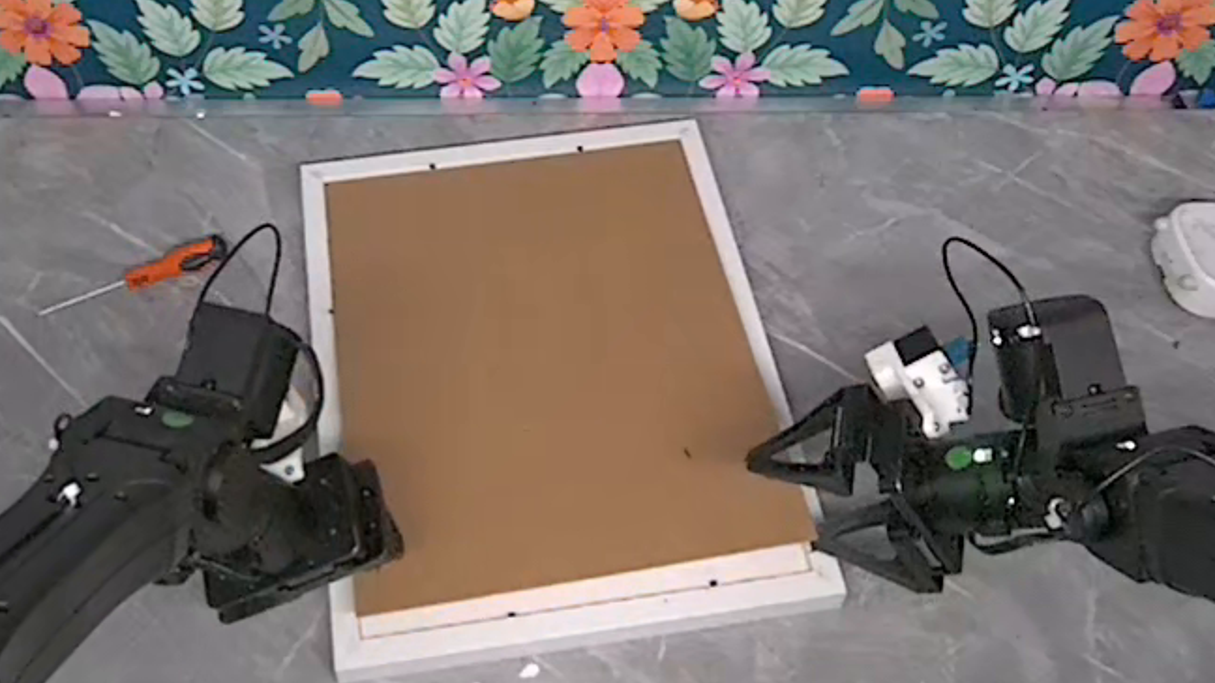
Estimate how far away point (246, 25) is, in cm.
118.9
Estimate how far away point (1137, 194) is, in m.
1.16
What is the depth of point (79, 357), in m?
1.06
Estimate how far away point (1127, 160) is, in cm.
118.7
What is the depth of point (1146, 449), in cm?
68.9
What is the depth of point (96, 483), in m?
0.60
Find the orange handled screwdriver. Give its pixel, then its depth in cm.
(201, 252), 109.4 cm
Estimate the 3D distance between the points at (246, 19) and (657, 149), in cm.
37.1
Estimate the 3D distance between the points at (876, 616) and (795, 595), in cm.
6.2
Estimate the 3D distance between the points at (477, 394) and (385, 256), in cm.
15.3
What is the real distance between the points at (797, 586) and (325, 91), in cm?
61.8
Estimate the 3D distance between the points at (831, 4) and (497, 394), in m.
0.46
